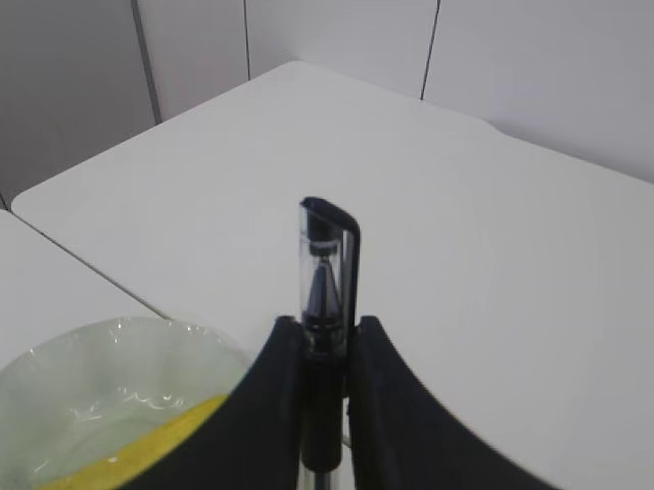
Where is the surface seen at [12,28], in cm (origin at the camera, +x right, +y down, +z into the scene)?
(-63.5, -39.7, 101.3)

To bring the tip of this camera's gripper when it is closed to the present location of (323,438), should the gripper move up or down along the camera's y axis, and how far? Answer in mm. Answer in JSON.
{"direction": "down", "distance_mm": 21}

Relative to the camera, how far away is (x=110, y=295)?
1.714ft

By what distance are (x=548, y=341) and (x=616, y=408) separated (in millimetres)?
80

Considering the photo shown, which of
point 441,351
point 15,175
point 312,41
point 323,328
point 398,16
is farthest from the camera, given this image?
point 15,175

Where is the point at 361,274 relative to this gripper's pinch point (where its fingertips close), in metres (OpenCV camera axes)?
(0.038, 0.029, 0.441)

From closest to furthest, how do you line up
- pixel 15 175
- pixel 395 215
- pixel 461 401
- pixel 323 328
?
1. pixel 323 328
2. pixel 461 401
3. pixel 395 215
4. pixel 15 175

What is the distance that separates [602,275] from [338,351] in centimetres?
56.2

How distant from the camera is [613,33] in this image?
0.672 m

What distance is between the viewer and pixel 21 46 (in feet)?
3.417

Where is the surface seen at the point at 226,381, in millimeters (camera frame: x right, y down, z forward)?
(-82, 124, 401)

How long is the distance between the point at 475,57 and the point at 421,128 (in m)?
0.136

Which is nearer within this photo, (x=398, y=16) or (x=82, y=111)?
(x=398, y=16)

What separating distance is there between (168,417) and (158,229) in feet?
0.835

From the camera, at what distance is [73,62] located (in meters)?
1.148

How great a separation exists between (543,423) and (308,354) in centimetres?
40.6

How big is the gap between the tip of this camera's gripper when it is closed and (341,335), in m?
0.017

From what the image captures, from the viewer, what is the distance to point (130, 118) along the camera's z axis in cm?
134.3

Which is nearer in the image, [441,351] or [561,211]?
[441,351]

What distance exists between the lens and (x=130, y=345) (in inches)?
16.85

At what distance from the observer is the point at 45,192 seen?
0.656m

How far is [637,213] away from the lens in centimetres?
66.5

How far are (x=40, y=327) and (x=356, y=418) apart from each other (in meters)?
0.488

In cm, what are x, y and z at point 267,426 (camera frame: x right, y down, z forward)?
(-0.9, 2.9, 7.4)

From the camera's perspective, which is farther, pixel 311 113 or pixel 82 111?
pixel 82 111

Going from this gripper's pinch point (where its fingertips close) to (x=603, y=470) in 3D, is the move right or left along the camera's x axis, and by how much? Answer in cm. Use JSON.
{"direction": "right", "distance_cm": 22.0}

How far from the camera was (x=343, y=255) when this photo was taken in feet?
0.332
